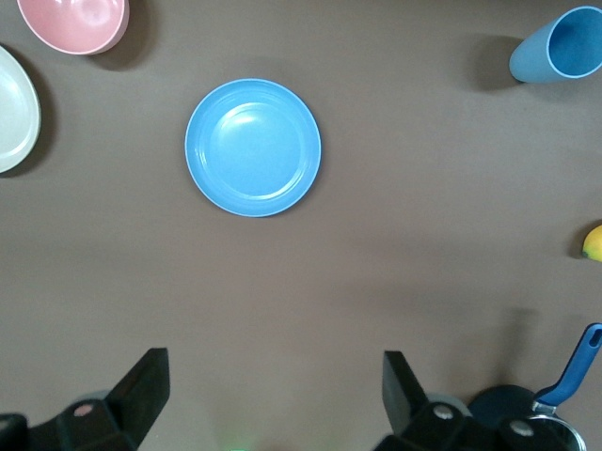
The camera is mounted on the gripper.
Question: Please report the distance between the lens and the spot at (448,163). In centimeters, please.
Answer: ~56.1 centimeters

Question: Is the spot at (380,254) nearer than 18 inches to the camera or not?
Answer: No

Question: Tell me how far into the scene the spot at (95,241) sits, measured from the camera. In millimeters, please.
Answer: ~588 millimeters

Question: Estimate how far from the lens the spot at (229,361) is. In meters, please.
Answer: ~0.634 meters

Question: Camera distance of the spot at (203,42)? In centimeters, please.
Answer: ~52.4 centimeters

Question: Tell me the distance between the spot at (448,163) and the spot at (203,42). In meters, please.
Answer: ~0.406 meters

